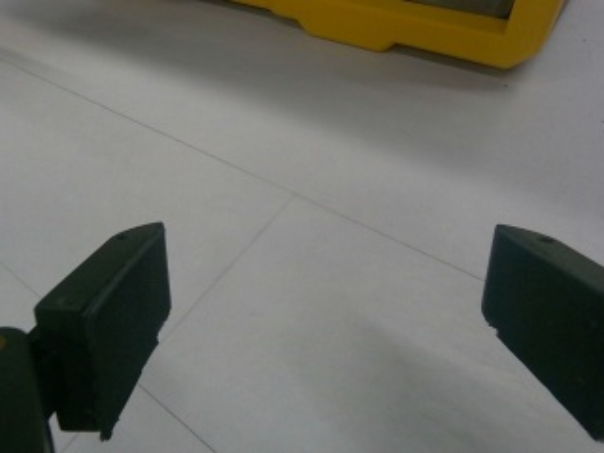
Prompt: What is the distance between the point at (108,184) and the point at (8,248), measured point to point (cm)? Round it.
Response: 5 cm

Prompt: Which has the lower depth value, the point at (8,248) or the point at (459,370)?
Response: the point at (459,370)

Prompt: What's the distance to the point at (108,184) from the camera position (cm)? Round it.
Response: 19 cm

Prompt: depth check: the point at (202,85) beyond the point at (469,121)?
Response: yes

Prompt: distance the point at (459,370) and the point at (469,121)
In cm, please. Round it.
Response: 12 cm

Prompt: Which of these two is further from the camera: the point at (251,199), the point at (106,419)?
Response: the point at (251,199)

